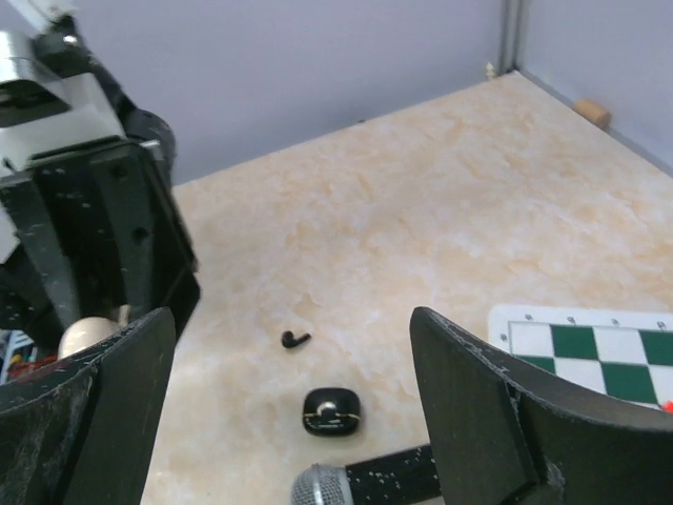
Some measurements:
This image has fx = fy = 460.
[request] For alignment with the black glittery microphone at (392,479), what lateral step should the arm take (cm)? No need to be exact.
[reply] Roughly 7 centimetres right for the black glittery microphone at (392,479).
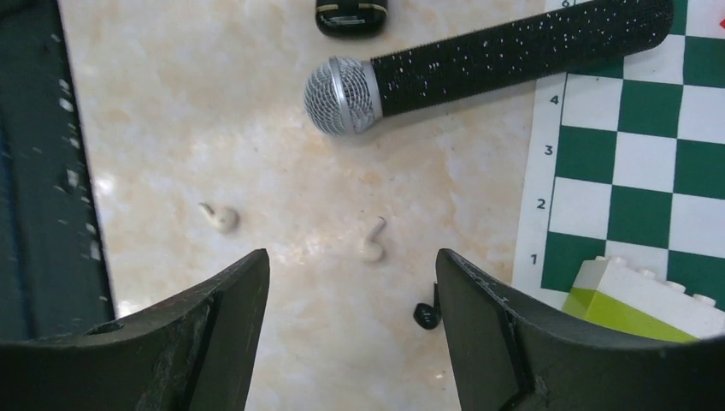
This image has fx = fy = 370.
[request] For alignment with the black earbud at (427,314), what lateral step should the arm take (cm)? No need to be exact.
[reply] Roughly 5 centimetres right for the black earbud at (427,314).
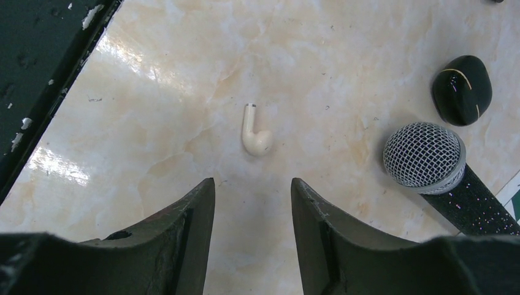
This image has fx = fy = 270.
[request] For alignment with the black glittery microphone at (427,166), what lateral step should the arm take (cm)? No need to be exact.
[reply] Roughly 11 centimetres right for the black glittery microphone at (427,166).
